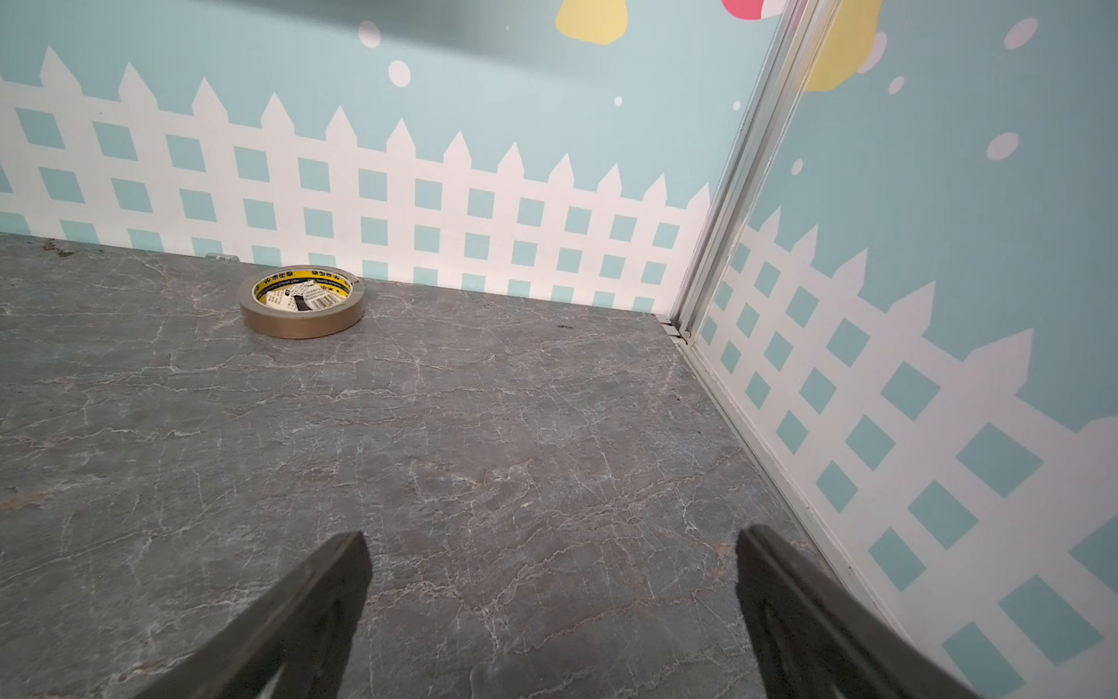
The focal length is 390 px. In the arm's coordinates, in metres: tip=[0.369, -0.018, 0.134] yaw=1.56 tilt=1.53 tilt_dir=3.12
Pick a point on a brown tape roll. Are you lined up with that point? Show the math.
Brown tape roll: at (281, 324)
Spot straight below the gripper: below the image
Offset right in the image ≈ -0.220 m
Offset up in the image ≈ 0.240 m
Image right, in the arm's axes = (cos(yaw), sin(yaw)) = (cos(1.56), sin(1.56)) = (0.011, 1.000)
Image up, in the arm's axes = (-sin(yaw), cos(yaw)) = (-1.000, 0.011)
Move = offset right · image right + offset up · image up = -0.220 · (0.011, 1.000) + 0.240 · (-1.000, 0.011) = (-0.242, -0.217) m
New position = tip + move = (0.369, -0.018) + (-0.242, -0.217) = (0.127, -0.235) m
Length of the move = √((-0.242)² + (-0.217)²) = 0.325 m
Lined up (within 0.02 m)? 0.325 ≥ 0.02, so no
